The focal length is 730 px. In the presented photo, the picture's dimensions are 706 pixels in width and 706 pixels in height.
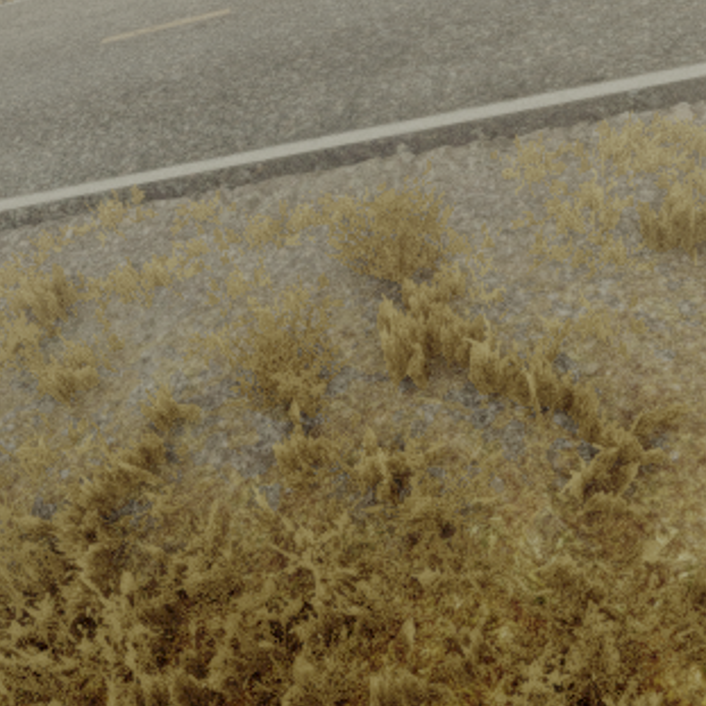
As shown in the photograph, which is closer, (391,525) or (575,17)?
(391,525)

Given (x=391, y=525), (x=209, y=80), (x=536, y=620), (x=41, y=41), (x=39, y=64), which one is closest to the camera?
(x=536, y=620)

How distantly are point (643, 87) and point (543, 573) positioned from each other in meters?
4.36

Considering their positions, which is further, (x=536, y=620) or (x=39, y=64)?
(x=39, y=64)

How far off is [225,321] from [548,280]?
7.35 feet

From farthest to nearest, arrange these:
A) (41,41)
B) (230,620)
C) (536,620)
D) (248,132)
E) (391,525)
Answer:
(41,41) → (248,132) → (391,525) → (536,620) → (230,620)

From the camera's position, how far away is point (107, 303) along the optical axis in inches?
224

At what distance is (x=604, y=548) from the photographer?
139 inches

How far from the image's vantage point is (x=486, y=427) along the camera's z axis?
13.3ft

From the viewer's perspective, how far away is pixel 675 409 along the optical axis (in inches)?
138

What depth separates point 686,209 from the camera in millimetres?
4612

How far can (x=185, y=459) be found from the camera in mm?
4374

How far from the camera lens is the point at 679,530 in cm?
352

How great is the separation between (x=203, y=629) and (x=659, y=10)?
6.47m

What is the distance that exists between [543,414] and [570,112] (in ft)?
10.3

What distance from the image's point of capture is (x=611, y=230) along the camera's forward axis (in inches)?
199

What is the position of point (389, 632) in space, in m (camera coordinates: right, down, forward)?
(0.18, 1.37, 3.49)

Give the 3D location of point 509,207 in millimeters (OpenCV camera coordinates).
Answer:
(1150, -1056, 5491)

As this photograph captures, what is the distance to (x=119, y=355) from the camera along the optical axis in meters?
5.22

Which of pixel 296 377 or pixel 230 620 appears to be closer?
pixel 230 620

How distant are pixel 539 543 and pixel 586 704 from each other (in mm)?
777

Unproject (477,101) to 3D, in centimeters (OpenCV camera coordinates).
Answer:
(106, -214, 642)

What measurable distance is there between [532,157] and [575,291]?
155 centimetres
